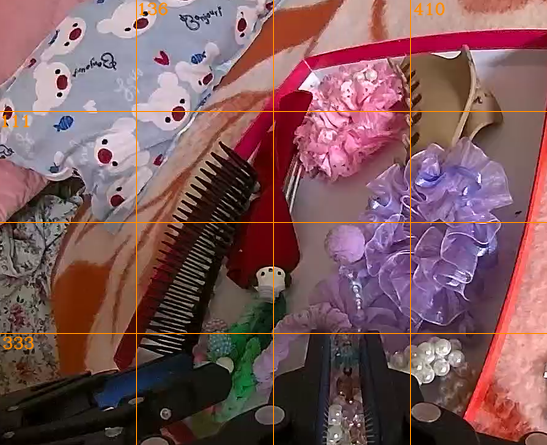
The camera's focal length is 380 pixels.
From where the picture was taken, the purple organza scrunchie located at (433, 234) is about 0.139 m away.
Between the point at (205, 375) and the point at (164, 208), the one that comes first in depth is the point at (205, 375).
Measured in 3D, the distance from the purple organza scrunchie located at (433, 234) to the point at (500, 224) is 0.027 m.
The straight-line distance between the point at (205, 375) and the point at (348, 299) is 0.074 m.
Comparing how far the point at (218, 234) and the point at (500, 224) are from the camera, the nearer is the point at (500, 224).
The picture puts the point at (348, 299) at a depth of 0.147 m.
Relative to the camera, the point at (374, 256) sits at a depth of 0.149 m.
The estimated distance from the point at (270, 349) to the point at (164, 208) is 0.252 m.
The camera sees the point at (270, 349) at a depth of 0.161 m.
